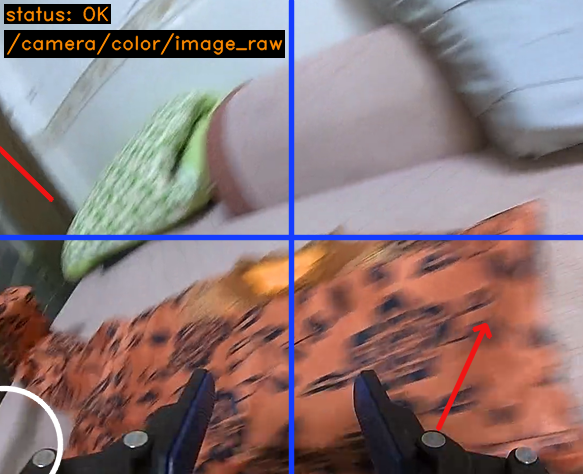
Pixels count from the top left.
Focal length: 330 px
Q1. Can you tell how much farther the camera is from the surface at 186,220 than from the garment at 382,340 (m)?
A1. 0.443 meters

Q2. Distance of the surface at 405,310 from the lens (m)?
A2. 0.201 meters

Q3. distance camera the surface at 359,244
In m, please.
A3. 0.288 meters

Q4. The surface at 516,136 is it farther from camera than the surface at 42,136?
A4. no

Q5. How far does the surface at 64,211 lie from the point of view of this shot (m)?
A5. 1.020 meters

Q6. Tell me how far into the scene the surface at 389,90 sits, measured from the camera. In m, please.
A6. 0.394 meters

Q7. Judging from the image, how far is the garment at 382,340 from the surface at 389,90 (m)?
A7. 0.337 meters

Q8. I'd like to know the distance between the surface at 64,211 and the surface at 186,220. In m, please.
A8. 0.747 meters

